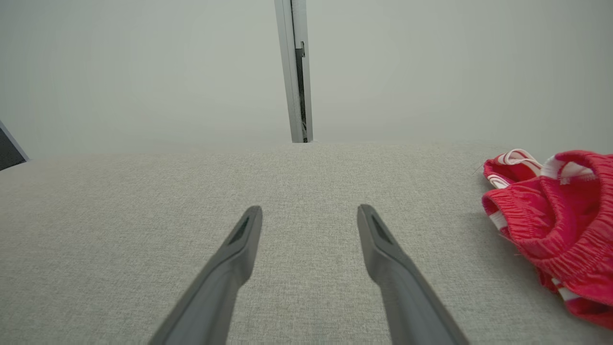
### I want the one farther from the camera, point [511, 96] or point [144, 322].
My answer is point [511, 96].

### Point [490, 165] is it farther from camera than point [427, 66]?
No.

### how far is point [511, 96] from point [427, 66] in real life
approx 22.4 cm

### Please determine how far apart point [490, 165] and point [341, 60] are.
Around 37.9 cm.

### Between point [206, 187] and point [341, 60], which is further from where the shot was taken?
Point [341, 60] is further away.

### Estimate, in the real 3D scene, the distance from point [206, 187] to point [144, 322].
Roughly 16.1 cm in a straight line.

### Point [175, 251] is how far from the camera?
About 21.3 cm.

